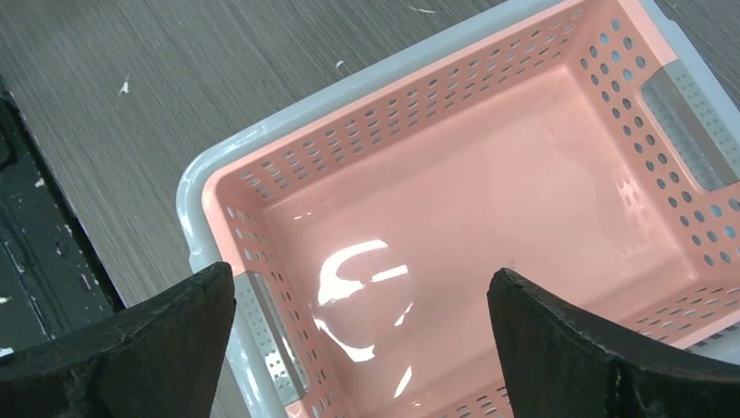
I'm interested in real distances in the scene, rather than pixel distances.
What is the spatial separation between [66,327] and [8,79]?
0.256 metres

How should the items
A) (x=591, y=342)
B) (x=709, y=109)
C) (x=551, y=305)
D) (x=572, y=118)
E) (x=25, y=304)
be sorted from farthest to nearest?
(x=25, y=304) > (x=572, y=118) > (x=709, y=109) > (x=551, y=305) > (x=591, y=342)

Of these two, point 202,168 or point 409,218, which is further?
point 409,218

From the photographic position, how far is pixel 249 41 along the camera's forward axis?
45.0 cm

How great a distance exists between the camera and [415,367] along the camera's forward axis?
353 mm

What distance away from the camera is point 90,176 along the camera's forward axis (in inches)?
17.16

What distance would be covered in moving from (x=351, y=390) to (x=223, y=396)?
0.379 feet

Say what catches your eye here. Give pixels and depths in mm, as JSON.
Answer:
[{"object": "pink basket", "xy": [479, 205], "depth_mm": 368}]

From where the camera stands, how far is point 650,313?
1.067 feet

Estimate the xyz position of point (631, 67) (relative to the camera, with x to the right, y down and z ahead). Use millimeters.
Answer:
(170, -91, 305)

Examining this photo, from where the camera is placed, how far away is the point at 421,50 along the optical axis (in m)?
0.321

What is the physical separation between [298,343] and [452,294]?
0.417 feet

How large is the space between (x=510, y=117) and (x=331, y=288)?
0.194 metres

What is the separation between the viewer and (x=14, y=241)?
0.427 metres

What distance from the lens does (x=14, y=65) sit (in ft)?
1.531

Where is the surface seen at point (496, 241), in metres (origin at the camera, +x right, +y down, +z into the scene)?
(0.097, 0.025, 0.363)

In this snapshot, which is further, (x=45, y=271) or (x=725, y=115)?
(x=45, y=271)

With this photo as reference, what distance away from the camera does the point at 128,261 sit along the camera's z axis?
417mm
